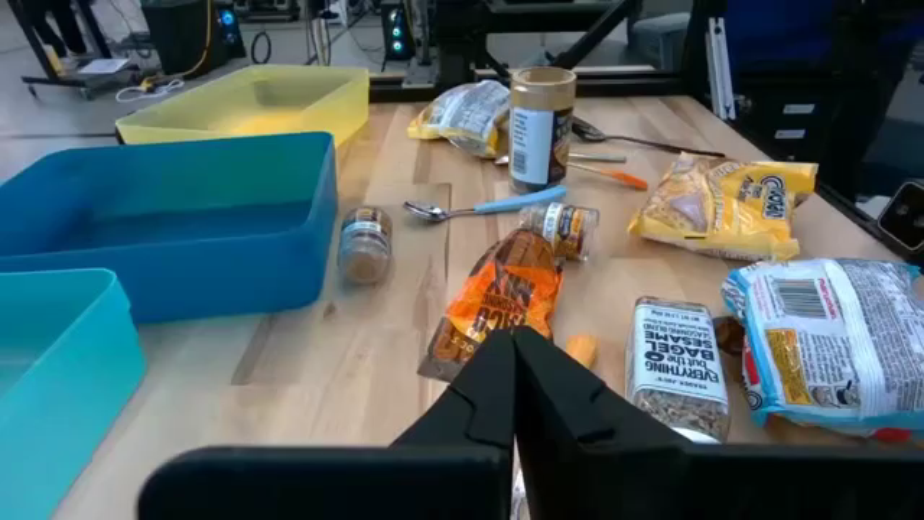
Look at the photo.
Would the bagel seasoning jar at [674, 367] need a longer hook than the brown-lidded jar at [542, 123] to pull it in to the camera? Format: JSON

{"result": "no"}

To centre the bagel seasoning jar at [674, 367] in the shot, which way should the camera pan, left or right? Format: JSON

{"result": "right"}

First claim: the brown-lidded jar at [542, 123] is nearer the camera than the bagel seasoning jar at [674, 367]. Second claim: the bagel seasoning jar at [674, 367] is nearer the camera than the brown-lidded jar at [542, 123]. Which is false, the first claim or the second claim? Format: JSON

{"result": "the first claim"}

